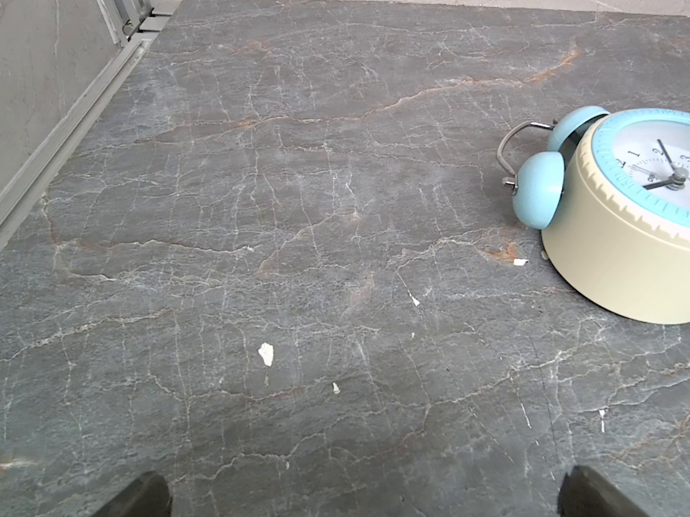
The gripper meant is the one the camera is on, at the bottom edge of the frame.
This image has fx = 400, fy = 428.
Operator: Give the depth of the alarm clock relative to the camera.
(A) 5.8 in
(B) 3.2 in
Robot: (A) 5.8 in
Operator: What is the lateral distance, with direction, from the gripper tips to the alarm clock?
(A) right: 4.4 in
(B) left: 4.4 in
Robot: (A) right: 4.4 in
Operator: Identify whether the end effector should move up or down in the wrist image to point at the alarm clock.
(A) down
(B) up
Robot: (B) up
